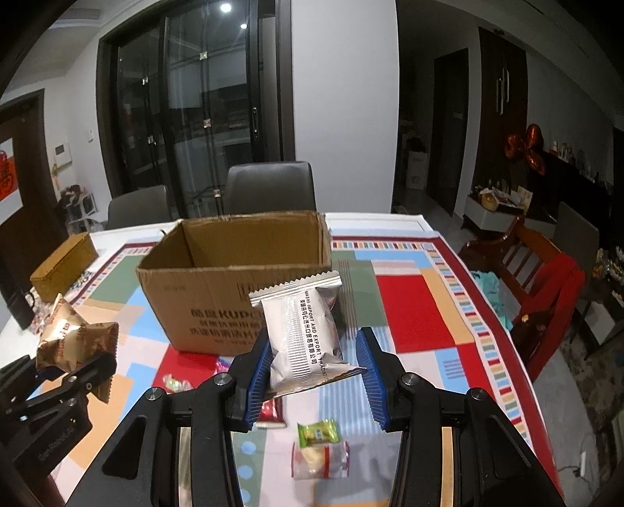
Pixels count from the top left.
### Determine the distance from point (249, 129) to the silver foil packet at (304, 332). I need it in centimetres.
152.3 centimetres or so.

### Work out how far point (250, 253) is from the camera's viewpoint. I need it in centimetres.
It's about 37.4 centimetres away.

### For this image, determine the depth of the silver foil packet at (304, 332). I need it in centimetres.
It's 10.2 centimetres away.

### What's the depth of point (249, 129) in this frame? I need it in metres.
The camera is 1.272 metres from point (249, 129).

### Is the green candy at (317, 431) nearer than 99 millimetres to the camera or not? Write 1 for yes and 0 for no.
0

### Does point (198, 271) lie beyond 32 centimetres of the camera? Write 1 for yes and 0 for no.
0

